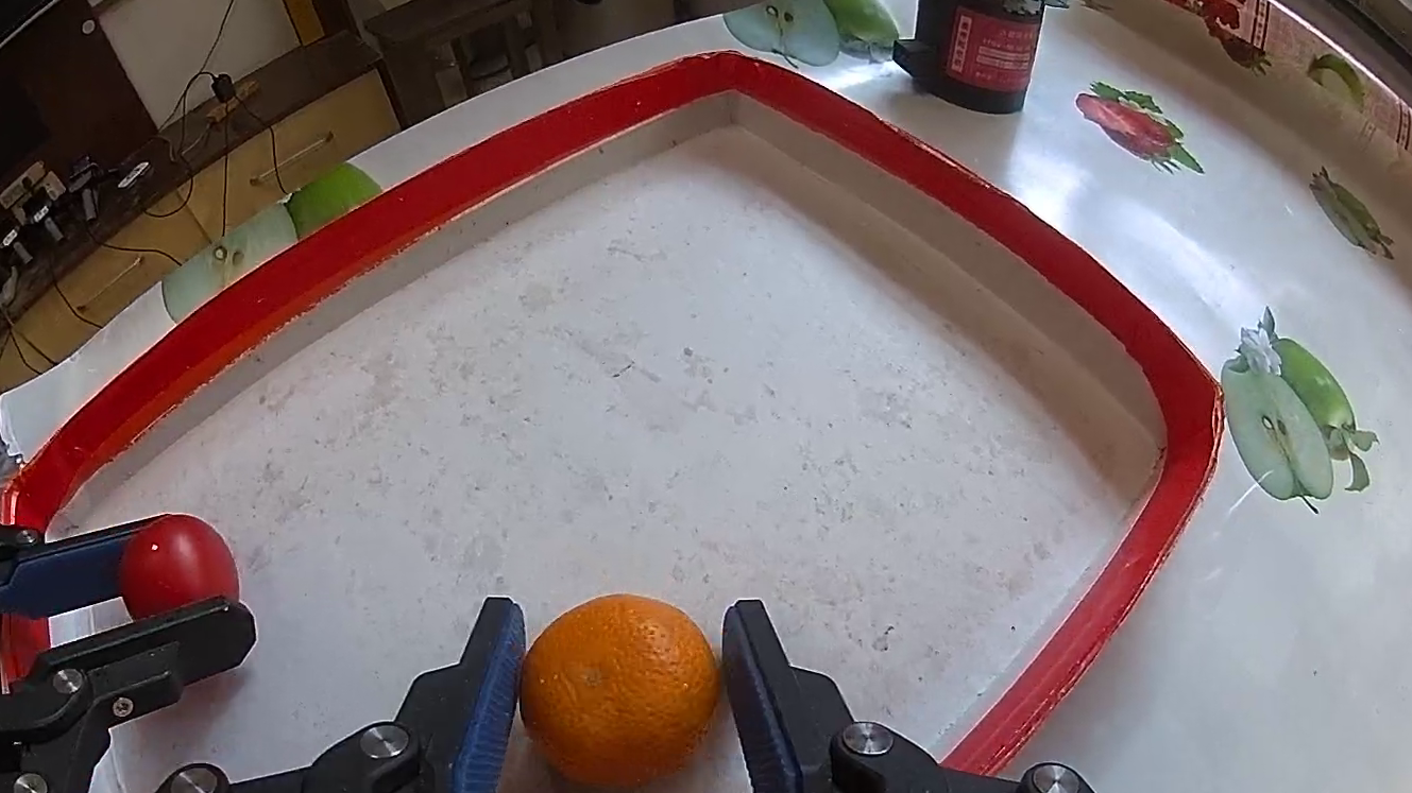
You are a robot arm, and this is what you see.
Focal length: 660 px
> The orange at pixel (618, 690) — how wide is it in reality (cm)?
3 cm.
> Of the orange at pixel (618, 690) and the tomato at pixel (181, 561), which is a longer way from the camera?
The tomato.
